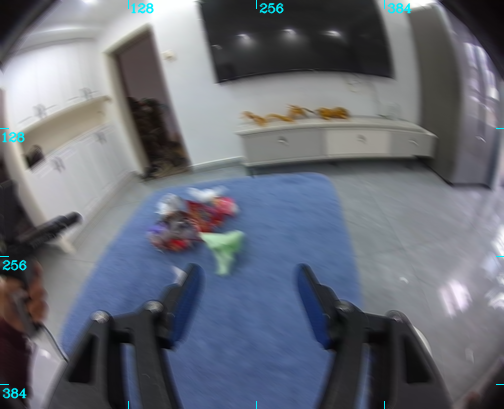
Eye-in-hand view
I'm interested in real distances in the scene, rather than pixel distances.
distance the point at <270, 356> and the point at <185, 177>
approx. 197.9 cm
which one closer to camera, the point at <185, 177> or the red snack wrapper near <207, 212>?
the red snack wrapper near <207, 212>
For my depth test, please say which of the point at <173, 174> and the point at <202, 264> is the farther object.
the point at <173, 174>
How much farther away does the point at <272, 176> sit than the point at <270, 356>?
approx. 33.5 cm
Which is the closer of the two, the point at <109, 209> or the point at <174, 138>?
the point at <109, 209>
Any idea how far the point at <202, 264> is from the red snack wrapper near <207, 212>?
approx. 10.3 cm
